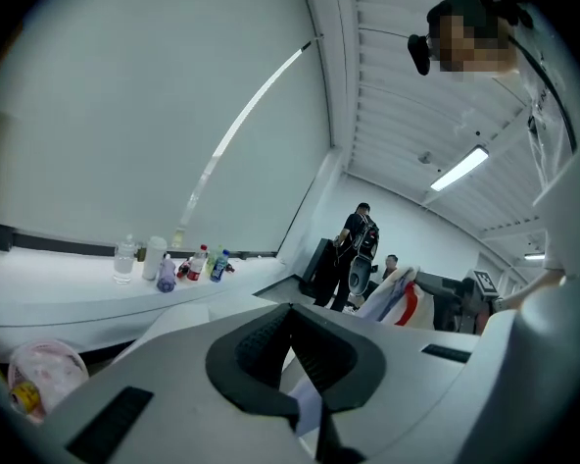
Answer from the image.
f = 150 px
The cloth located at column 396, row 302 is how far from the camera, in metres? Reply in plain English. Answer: From the viewpoint of this photo, the cloth located at column 396, row 302 is 0.217 metres away.
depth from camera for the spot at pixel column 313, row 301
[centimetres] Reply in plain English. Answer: In camera coordinates, the spot at pixel column 313, row 301 has a depth of 253.1 centimetres.
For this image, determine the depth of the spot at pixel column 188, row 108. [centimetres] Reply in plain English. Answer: Looking through the camera, the spot at pixel column 188, row 108 is about 49.0 centimetres away.
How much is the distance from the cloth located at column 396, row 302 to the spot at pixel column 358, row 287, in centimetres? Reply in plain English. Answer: The distance from the cloth located at column 396, row 302 to the spot at pixel column 358, row 287 is 195.2 centimetres.
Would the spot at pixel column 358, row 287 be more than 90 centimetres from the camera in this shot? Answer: Yes
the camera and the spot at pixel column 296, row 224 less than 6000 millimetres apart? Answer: Yes
